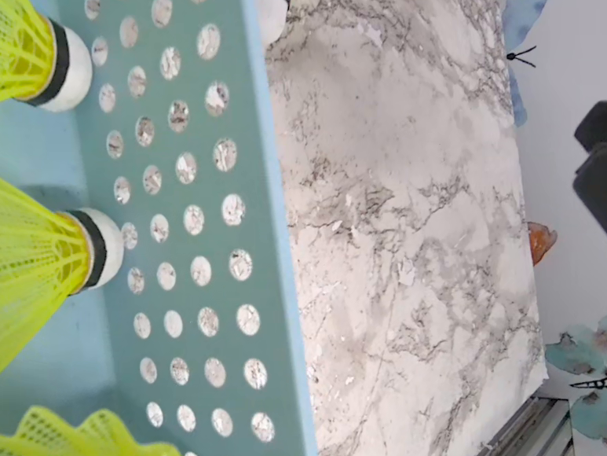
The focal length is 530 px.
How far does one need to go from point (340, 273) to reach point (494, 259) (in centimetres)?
26.4

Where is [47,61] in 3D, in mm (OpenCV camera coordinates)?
(-74, -45, 146)

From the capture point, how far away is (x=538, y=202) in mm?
677

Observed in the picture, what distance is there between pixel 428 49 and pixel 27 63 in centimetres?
38.9

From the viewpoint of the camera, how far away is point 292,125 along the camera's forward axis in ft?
1.02

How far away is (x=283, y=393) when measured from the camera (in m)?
0.14

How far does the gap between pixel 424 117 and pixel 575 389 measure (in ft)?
1.30

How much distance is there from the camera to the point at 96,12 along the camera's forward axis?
171mm

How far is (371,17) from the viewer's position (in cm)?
40.0

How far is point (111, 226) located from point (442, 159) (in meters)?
0.35

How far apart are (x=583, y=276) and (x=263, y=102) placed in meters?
0.61

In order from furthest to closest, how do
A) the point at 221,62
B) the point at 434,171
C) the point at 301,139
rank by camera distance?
1. the point at 434,171
2. the point at 301,139
3. the point at 221,62

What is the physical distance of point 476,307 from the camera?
0.50 meters

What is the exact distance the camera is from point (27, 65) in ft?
0.46

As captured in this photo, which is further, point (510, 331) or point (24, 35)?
point (510, 331)

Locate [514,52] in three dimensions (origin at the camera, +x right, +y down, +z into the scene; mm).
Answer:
(221, -177, 680)

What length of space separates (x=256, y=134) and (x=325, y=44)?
0.737ft

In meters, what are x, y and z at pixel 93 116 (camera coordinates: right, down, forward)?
(-0.071, -0.036, 0.173)

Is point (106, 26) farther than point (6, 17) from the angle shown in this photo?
Yes

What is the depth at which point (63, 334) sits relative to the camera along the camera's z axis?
169 millimetres

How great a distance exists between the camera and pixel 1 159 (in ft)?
0.51

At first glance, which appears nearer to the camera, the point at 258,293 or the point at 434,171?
the point at 258,293

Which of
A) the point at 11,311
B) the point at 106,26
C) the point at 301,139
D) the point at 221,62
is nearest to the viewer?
the point at 11,311
